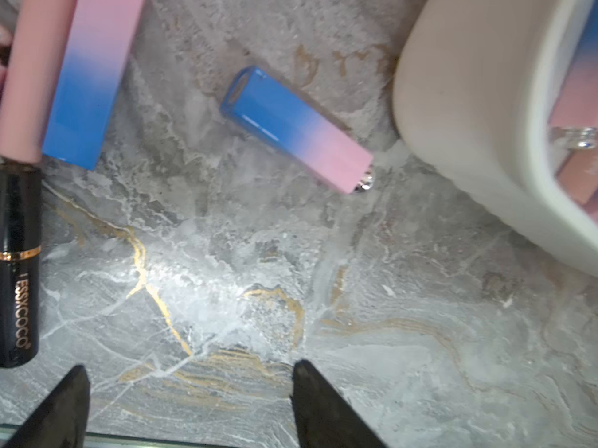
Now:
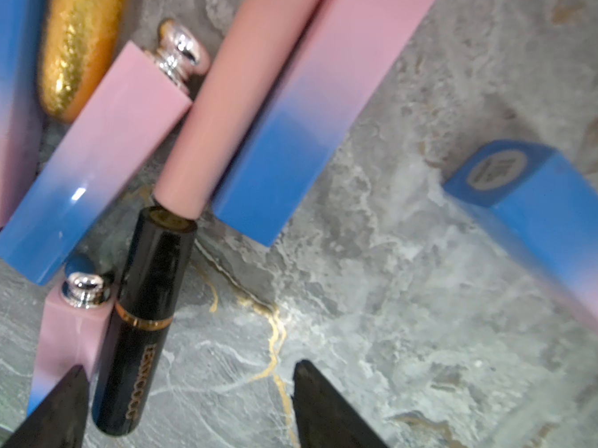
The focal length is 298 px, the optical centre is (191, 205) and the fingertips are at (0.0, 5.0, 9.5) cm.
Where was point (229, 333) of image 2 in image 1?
[100, 260]
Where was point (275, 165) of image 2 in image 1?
[77, 105]
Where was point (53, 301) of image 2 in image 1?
out of view
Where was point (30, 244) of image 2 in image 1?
out of view
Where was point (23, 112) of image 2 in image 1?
out of view
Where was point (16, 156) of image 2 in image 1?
out of view
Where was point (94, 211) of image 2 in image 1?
out of view
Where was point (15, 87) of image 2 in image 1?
out of view
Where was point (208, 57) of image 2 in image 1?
[8, 32]
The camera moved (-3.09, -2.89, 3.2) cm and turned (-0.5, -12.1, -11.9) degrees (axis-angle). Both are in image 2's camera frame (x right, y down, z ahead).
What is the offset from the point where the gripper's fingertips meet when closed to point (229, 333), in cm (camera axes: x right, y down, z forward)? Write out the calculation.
Match in image 1: (100, 260)
Lens distortion: small
Corrected for the turn = (100, 260) rotated by (0.5, 12.1, 11.9) degrees = (157, 242)
Disparity in y = 242 - 333 = -91 px
Pixels from centre = 242 - 205 = 37 px
Depth = (focal length * move down - pixels from centre * move ahead) / disparity = (298 * (-2.89) - 37 * 3.2) / (-91) = (-861.22 - 118.4) / (-91) = -979.62 / (-91) = 10.8 cm
Right of the camera: about 1.4 cm
Down from the camera: about 4.3 cm
From the fingertips = (right, down, depth) - fingertips = (1.4, 4.3, 10.8) - (0.0, 5.0, 9.5) = (1.4, -0.7, 1.3) cm
Would the fingertips close on that exact spot? maybe
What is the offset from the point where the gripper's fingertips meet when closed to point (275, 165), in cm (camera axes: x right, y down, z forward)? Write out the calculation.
Match in image 1: (77, 105)
Lens distortion: small
Corrected for the turn = (77, 105) rotated by (0.5, 12.1, 11.9) degrees = (166, 93)
Disparity in x = 166 - 275 = -109 px
Pixels from centre = 166 - 191 = -25 px
Depth = (focal length * move right - pixels from centre * move ahead) / disparity = (298 * (-3.09) - (-25) * 3.2) / (-109) = (-920.82 - (-80)) / (-109) = -840.82 / (-109) = 7.7 cm
Right of the camera = (x - centre x) * depth / focal length = (275 - 191) * 7.7 / 298 = 2.2 cm
Down from the camera = (y - centre y) * depth / focal length = (165 - 205) * 7.7 / 298 = -1.0 cm
From the fingertips = (right, down, depth) - fingertips = (2.2, -1.0, 7.7) - (0.0, 5.0, 9.5) = (2.2, -6.0, -1.8) cm
Would the fingertips close on that exact spot? no
